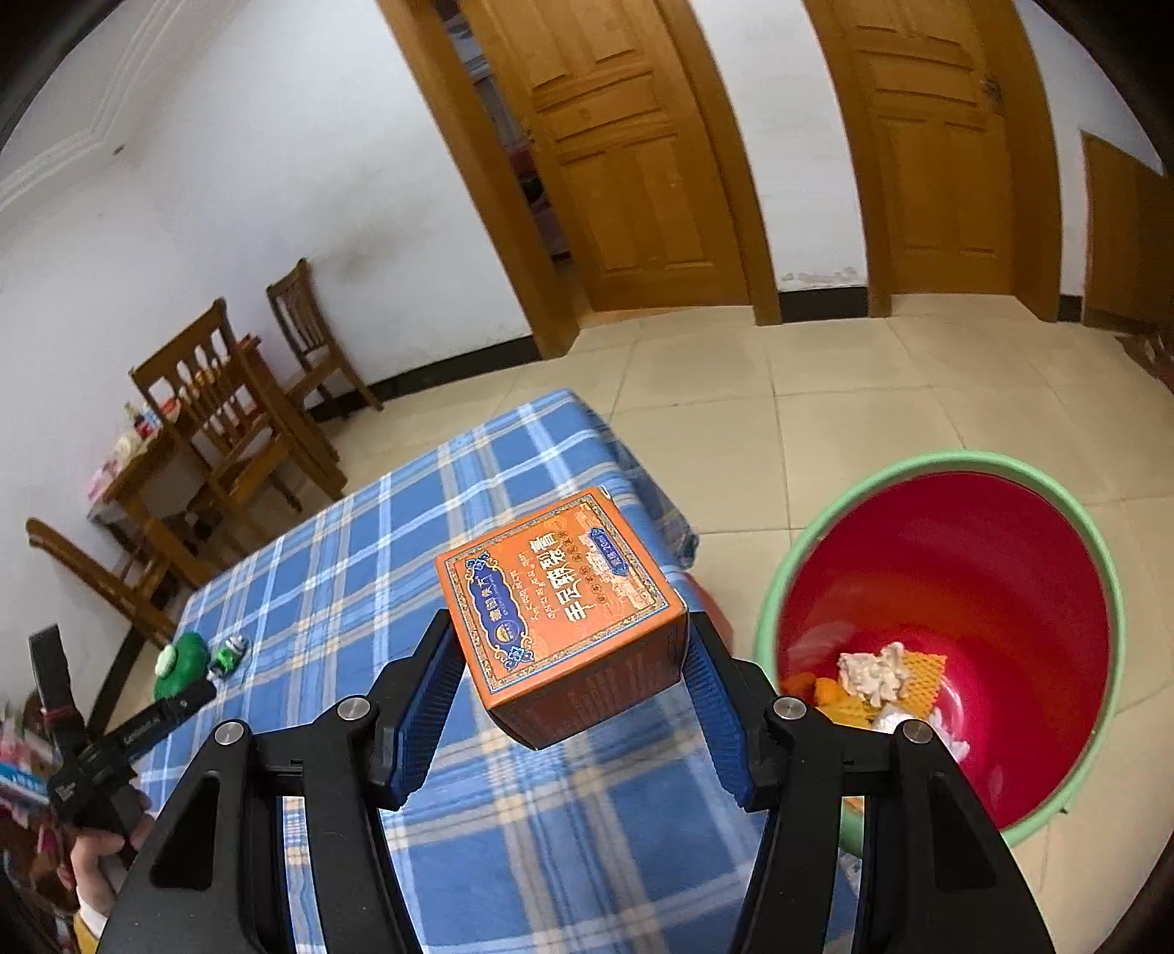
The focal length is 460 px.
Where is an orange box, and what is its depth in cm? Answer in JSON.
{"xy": [562, 613], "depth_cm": 9.7}
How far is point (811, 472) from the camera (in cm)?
95.1
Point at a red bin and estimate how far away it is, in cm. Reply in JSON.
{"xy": [947, 580], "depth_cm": 28.1}
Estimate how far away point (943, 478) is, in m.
0.227
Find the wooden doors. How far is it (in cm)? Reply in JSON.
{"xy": [610, 147], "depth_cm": 139.1}
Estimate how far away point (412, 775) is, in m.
0.067
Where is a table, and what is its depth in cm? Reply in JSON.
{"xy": [353, 558], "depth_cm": 34.6}
